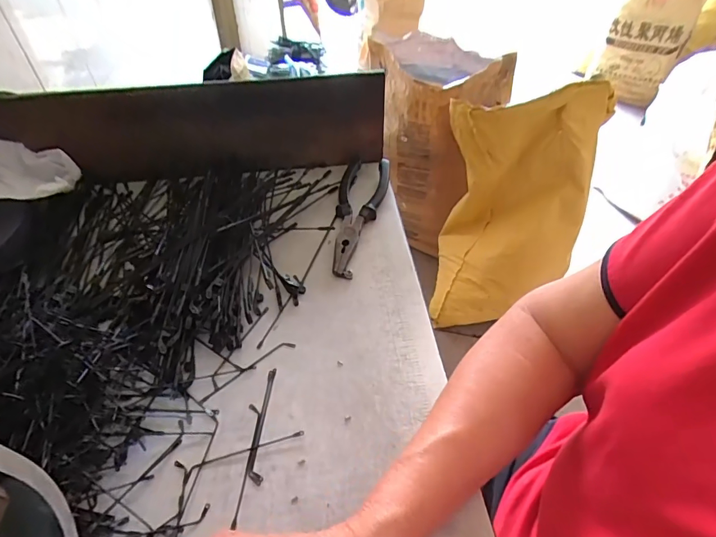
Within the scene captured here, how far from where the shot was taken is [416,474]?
236mm

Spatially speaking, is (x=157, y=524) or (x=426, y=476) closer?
(x=426, y=476)

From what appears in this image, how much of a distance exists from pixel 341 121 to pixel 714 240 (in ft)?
1.32

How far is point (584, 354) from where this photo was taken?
28.4 centimetres

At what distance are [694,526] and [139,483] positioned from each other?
1.047 feet

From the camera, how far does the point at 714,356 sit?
0.622 ft

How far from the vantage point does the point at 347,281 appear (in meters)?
0.42

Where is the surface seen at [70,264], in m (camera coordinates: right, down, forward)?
(-0.290, -0.004, 0.430)

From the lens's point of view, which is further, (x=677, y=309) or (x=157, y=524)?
(x=157, y=524)

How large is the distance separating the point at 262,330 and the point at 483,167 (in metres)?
0.77

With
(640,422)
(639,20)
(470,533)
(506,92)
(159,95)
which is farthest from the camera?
(639,20)

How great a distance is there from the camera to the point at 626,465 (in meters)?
0.22

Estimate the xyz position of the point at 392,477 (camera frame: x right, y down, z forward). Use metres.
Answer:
(0.019, 0.117, 0.239)

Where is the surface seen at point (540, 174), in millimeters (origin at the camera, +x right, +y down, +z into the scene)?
(417, -213, 972)

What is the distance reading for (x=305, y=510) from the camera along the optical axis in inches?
11.26

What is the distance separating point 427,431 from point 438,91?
886mm

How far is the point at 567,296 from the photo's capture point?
0.29 metres

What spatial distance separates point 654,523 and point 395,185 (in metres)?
1.09

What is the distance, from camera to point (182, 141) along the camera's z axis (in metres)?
0.50

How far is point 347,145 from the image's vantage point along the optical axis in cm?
53.8

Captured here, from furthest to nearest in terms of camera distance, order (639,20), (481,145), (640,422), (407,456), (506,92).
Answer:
(639,20) → (506,92) → (481,145) → (407,456) → (640,422)

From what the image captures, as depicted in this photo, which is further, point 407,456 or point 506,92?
point 506,92

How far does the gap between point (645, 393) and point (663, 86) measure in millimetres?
1749
